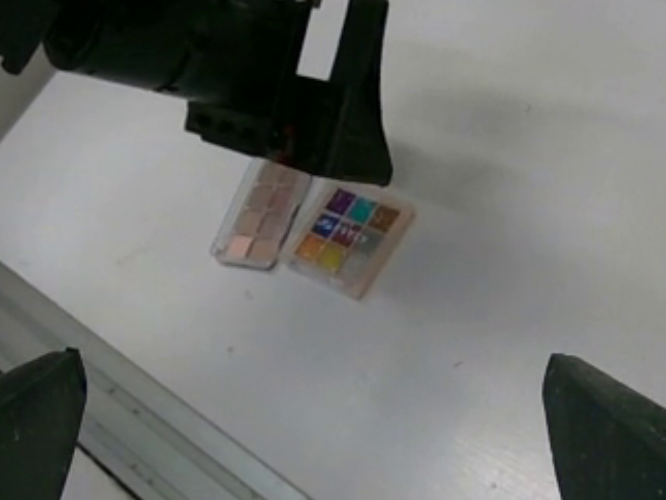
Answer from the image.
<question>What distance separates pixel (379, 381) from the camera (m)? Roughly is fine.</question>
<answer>0.48 meters</answer>
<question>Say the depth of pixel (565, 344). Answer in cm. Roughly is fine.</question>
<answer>44 centimeters</answer>
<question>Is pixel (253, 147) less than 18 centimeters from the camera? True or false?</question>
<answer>False</answer>
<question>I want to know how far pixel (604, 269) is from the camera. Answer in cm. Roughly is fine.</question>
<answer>45 centimeters</answer>
